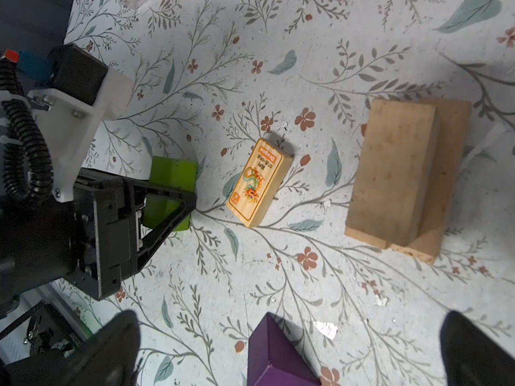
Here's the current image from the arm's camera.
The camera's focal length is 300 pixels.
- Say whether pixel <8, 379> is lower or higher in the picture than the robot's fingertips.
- lower
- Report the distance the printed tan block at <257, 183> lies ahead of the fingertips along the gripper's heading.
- roughly 0.14 m
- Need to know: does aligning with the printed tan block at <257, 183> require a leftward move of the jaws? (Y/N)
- Y
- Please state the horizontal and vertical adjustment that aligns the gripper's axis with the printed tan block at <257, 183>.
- 0.02 m left; 0.03 m down
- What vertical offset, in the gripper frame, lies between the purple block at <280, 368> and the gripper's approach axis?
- 0.11 m down
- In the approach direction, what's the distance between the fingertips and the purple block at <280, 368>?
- roughly 0.05 m
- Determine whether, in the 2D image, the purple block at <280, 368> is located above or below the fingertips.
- below
